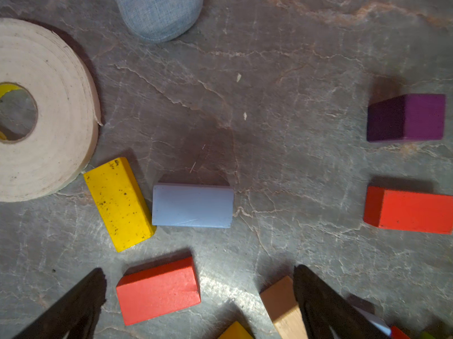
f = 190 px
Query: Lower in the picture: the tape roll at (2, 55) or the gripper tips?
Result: In the picture, the gripper tips appear lower than the tape roll at (2, 55).
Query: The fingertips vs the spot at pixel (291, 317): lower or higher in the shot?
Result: In the shot, the fingertips appear higher than the spot at pixel (291, 317).
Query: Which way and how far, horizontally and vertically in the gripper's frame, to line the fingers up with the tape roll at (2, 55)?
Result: Shift 14.2 centimetres to the left and 9.4 centimetres up.
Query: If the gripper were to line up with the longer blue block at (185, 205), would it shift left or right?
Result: The longer blue block at (185, 205)? left.
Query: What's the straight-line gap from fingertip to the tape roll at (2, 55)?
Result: Distance is 19.4 centimetres.
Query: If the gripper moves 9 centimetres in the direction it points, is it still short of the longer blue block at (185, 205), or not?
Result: no
